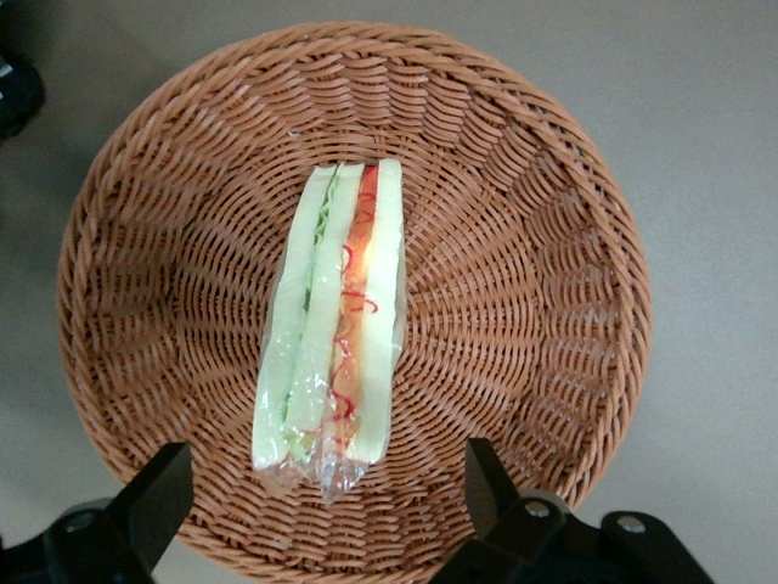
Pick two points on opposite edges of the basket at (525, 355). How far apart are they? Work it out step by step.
Physical span ≈ 29.1 cm
Edges: (89, 434), (607, 169)
Span in the image = √((607 − 89)² + (434 − 169)²) = 582 px
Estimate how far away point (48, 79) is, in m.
0.27
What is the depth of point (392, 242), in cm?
21.0
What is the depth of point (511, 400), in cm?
27.9
